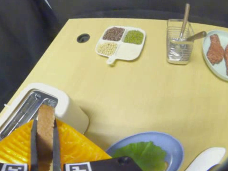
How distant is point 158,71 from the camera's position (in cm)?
44.8

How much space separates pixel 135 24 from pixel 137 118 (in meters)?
0.40

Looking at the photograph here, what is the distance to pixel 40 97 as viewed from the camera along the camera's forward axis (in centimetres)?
27.3

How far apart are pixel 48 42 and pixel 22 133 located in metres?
0.80

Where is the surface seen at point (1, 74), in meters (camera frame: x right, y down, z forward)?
(-0.506, -0.048, 0.576)

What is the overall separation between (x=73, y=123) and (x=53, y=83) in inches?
9.76

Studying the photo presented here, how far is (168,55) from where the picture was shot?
17.23 inches

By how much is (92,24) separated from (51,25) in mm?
293

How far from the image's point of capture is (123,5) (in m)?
0.60

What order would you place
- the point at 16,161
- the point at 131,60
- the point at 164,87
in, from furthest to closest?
the point at 131,60, the point at 164,87, the point at 16,161

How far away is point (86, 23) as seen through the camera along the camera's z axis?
64.3 centimetres

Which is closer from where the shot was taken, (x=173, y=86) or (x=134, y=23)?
(x=173, y=86)

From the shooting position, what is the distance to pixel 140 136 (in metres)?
0.33

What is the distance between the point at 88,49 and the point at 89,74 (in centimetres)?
12.3

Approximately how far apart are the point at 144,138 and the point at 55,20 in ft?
2.51

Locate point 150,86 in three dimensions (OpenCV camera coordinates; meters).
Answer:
(0.102, 0.007, 0.428)

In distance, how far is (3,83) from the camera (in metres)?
0.60

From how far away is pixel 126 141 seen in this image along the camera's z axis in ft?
1.07

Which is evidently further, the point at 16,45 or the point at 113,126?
the point at 16,45

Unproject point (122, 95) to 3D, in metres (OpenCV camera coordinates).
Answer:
(0.024, 0.031, 0.426)

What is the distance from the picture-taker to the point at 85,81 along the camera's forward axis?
0.47 metres

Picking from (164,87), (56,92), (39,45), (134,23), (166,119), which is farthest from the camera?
(39,45)

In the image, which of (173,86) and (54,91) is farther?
(173,86)
